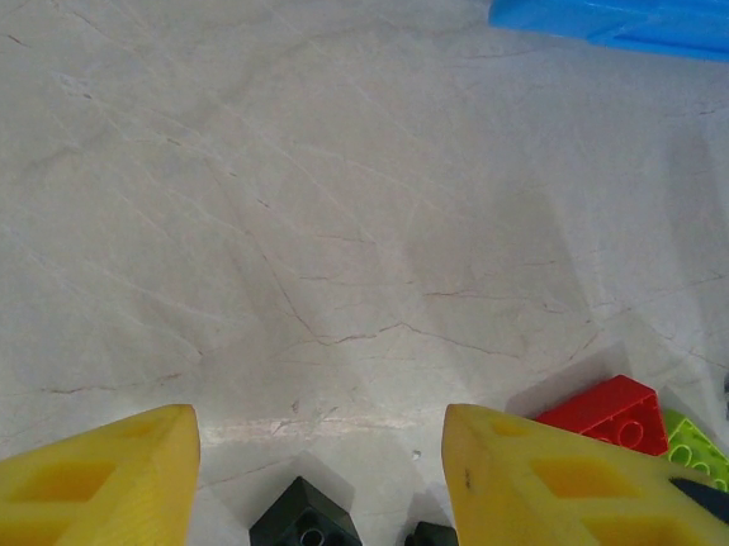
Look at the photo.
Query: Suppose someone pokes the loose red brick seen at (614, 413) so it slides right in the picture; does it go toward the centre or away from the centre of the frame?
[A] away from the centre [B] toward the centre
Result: [A]
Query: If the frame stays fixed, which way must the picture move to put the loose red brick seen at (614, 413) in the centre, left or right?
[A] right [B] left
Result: [B]
